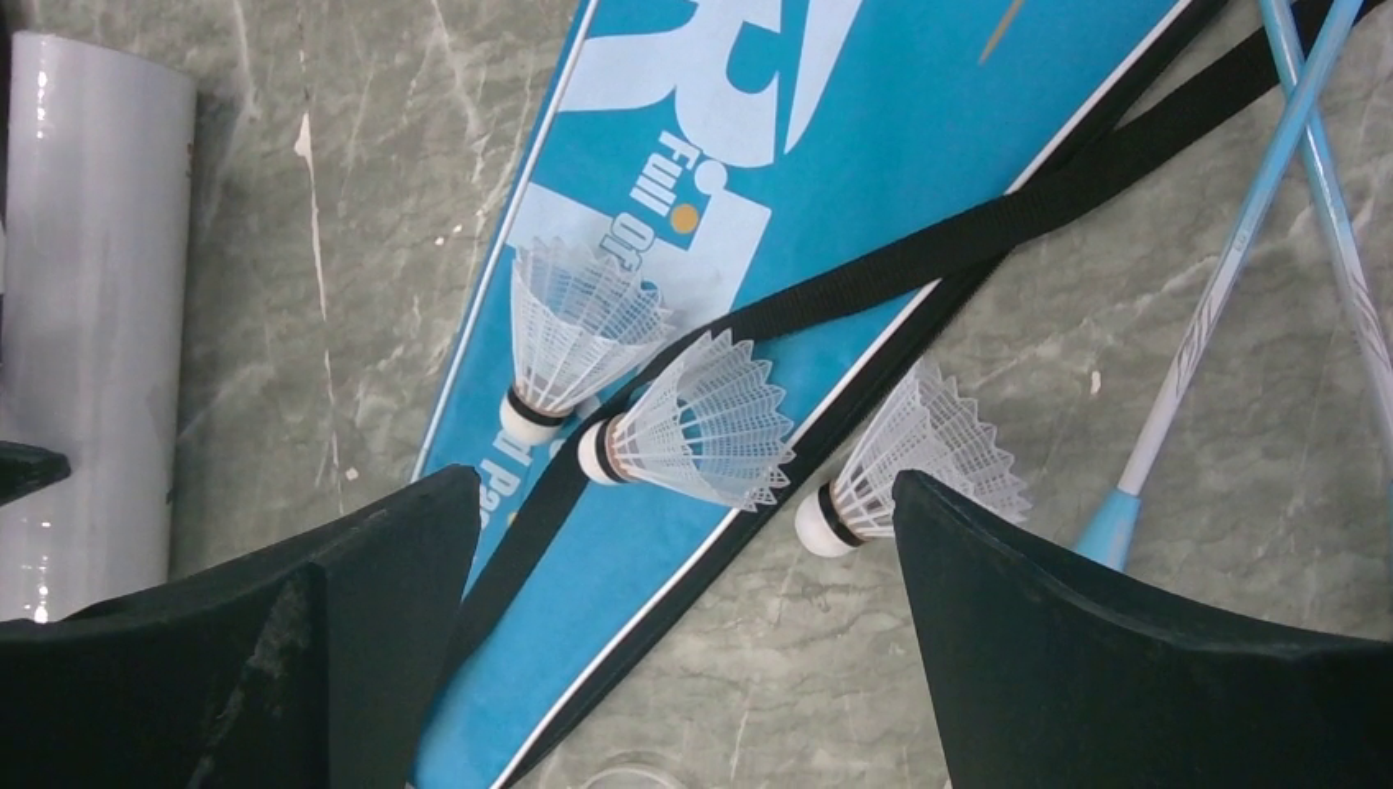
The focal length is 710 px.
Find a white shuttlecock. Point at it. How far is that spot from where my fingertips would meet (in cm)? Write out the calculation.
Where the fingertips would meet: at (681, 481), depth ≈ 14.9 cm
White shuttlecock: at (694, 442), depth ≈ 25.6 cm
Forward = object depth − fingertip depth = 25.6 − 14.9 = 10.7 cm
Right of the fingertips ≈ 0.0 cm
Down from the fingertips ≈ 0.0 cm
Total distance = √(forward² + right² + down²) = √(10.7² + 0.0² + 0.0²) = 10.7 cm
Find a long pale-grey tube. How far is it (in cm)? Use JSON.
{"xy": [99, 102], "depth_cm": 31.3}
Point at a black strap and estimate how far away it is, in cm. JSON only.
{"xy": [960, 245], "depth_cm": 25.1}
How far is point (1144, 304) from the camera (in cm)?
25.3
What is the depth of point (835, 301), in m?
0.26
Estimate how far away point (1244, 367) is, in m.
0.25
